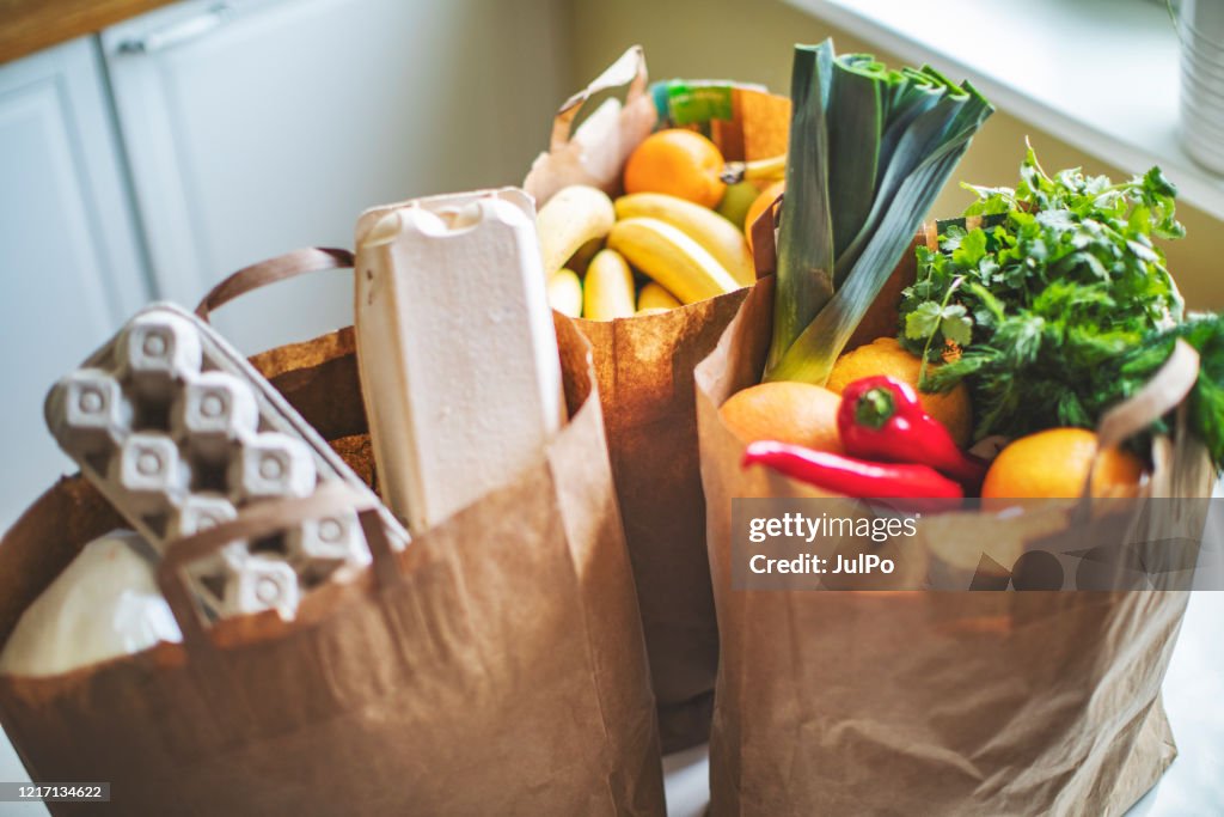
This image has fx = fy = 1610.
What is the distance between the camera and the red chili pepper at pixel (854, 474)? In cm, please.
79.6
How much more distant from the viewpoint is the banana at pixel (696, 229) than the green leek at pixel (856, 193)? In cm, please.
18.5
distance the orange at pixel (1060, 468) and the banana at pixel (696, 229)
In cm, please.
37.3
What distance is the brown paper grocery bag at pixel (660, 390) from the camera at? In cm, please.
93.6
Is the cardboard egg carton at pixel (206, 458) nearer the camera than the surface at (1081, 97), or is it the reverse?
cardboard egg carton at pixel (206, 458)
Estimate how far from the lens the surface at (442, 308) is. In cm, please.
84.4
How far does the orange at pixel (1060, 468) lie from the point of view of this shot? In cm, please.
78.4
